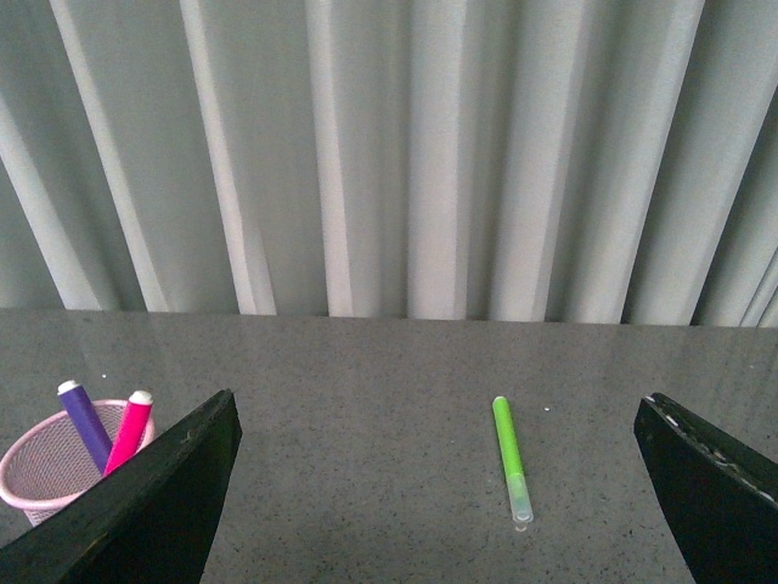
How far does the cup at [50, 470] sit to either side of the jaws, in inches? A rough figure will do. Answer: left: 10 in
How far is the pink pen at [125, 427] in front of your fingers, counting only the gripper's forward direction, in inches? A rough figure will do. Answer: 6 in
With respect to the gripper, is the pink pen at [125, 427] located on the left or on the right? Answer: left
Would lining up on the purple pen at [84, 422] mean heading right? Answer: no
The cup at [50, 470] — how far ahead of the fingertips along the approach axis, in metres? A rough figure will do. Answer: 0.15 m
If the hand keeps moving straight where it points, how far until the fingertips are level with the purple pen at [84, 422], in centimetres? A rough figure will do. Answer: 17 cm
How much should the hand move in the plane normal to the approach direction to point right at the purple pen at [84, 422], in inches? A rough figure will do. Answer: left: 9 in; down: 7 in
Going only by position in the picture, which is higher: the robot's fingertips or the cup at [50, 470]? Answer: the robot's fingertips
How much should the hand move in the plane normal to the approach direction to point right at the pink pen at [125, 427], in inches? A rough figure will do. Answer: left: 7 in; down: 7 in
